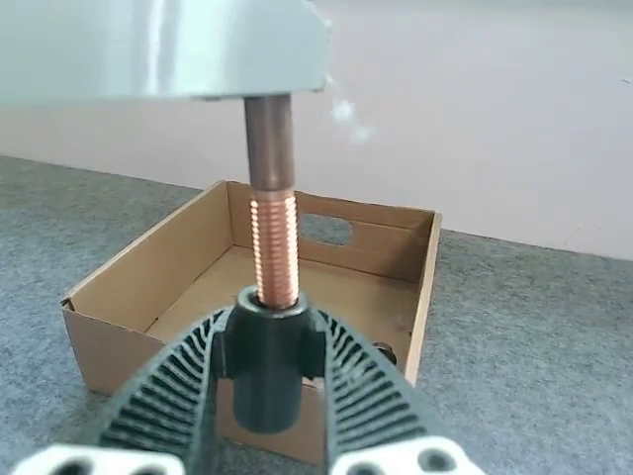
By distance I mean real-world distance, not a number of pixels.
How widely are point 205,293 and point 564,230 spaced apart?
13.08 inches

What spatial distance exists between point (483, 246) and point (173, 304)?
297 mm

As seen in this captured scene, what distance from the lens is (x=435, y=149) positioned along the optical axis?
42.9 cm

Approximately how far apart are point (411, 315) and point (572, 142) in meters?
0.208

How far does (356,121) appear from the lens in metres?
0.440

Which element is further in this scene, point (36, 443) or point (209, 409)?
point (36, 443)

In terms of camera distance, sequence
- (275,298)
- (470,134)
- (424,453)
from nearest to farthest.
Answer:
(424,453)
(275,298)
(470,134)

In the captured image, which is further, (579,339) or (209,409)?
(579,339)

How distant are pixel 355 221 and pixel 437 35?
172 mm

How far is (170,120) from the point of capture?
0.508 meters

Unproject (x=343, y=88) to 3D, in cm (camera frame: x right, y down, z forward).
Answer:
(1.7, -14.4, 42.9)

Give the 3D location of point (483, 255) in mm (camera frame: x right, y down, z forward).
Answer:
(151, 17, 431)

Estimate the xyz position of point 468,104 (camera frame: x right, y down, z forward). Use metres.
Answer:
(0.127, -0.119, 0.399)

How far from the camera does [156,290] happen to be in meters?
0.304

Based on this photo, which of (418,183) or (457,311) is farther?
(418,183)

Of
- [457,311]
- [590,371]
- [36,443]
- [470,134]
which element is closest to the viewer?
[36,443]

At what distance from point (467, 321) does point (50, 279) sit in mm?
334

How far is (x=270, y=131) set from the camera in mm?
92

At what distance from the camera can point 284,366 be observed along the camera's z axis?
0.113m

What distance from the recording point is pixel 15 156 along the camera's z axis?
611mm

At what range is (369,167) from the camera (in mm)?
460

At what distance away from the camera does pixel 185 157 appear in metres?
0.526

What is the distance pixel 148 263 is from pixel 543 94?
1.111 feet
